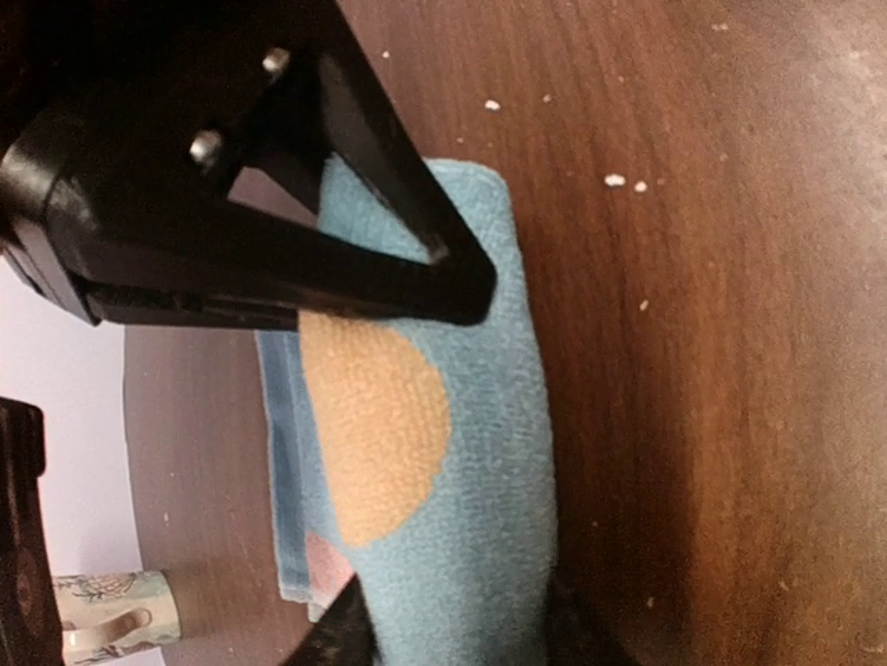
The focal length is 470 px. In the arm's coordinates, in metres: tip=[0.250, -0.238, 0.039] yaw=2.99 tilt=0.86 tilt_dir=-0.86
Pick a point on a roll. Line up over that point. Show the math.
Roll: pixel (471, 416)
Where the gripper would land: (531, 555)
Error right in the image ~ 0.010 m (measured parallel to the ground, though from here the point appears left of the landing spot)
Error up in the image ~ 0.039 m
Image right, in the arm's axes = (cos(yaw), sin(yaw)) = (cos(2.99), sin(2.99)) = (-0.989, 0.151)
Image up, in the arm's axes = (-sin(yaw), cos(yaw)) = (-0.151, -0.989)
Move = error right * image right + error up * image up = 0.010 * (-0.989, 0.151) + 0.039 * (-0.151, -0.989) = (-0.016, -0.037) m
New position = tip + move = (0.250, -0.238) + (-0.016, -0.037) = (0.234, -0.275) m
Length of the move = sqrt((-0.016)**2 + (-0.037)**2) = 0.040 m
Lined up before the move (within 0.02 m)? 0.040 >= 0.02, so no
